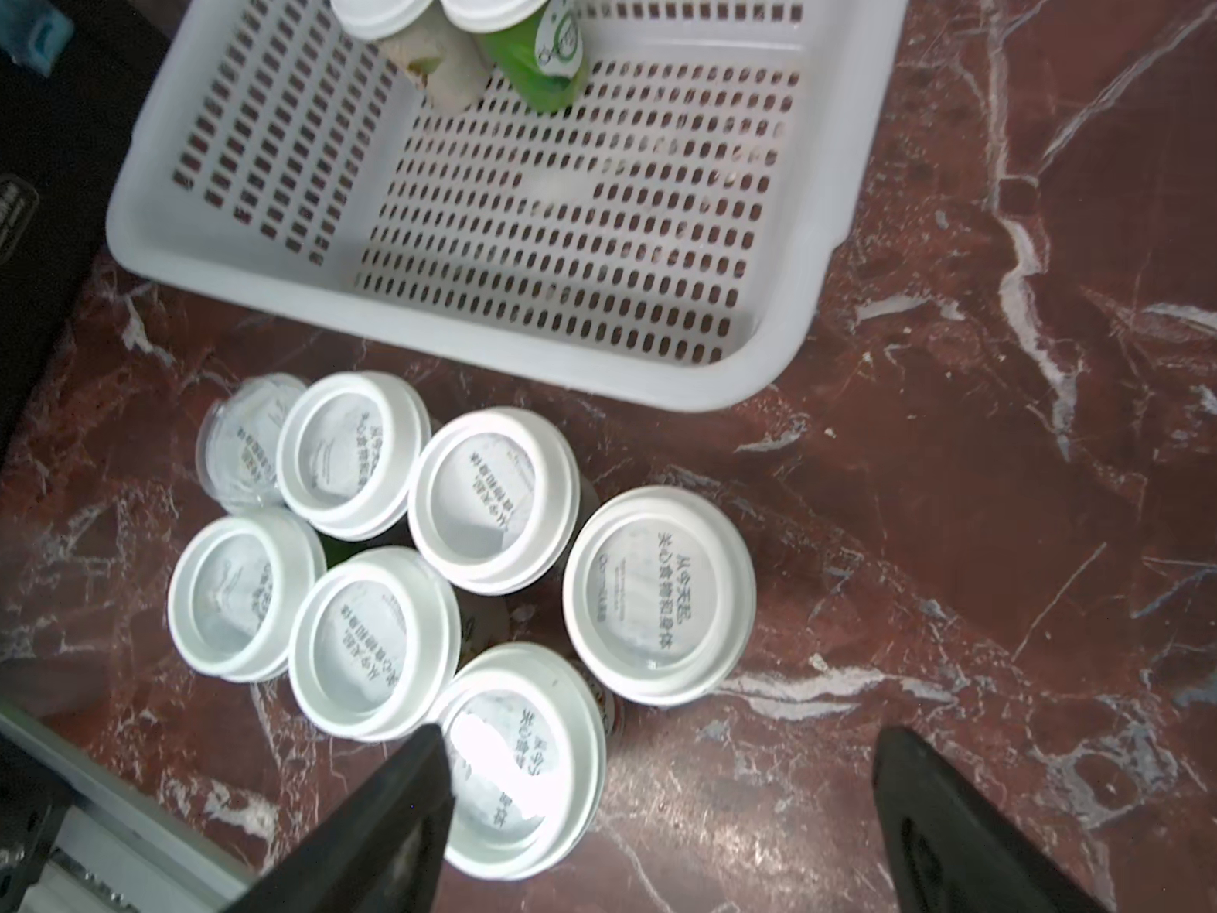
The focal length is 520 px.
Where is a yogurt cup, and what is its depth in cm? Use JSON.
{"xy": [657, 585], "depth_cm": 19.5}
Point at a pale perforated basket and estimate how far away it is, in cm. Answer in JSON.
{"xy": [601, 246], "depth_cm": 30.3}
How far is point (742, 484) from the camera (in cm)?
26.3
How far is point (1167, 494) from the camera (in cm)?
21.8
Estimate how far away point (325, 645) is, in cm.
22.0
